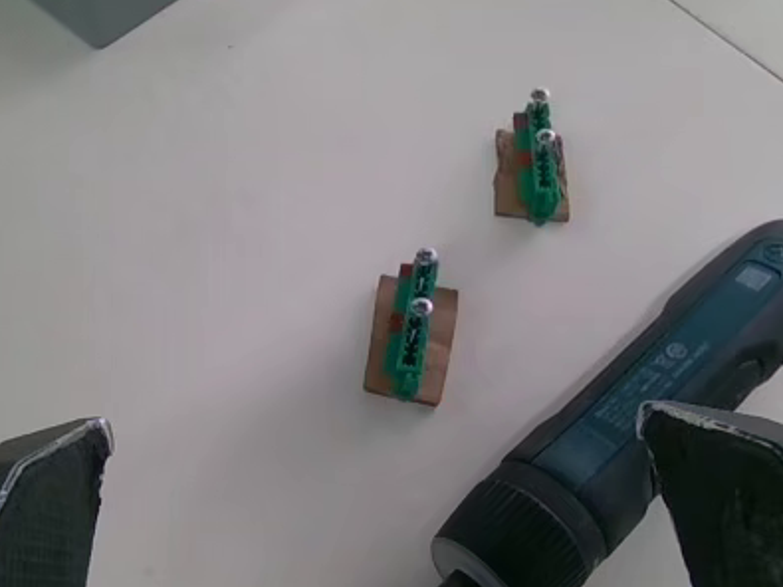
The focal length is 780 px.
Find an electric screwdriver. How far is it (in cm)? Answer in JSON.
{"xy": [563, 500], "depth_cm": 19.6}
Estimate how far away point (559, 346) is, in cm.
25.8
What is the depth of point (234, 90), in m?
0.307
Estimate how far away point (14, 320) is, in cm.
26.1
